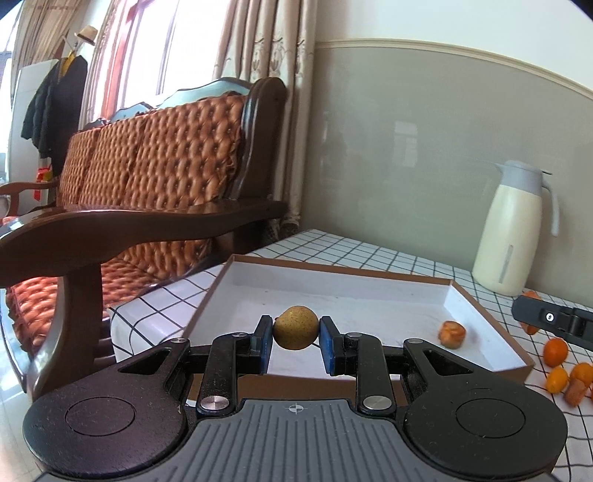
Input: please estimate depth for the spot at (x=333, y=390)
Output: 17.5 cm
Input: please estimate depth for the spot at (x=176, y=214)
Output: 40.8 cm
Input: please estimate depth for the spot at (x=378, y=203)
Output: 67.4 cm
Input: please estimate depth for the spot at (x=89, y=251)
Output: 27.9 cm
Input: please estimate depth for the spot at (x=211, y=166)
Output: 62.9 cm
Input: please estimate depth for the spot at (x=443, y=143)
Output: 55.8 cm
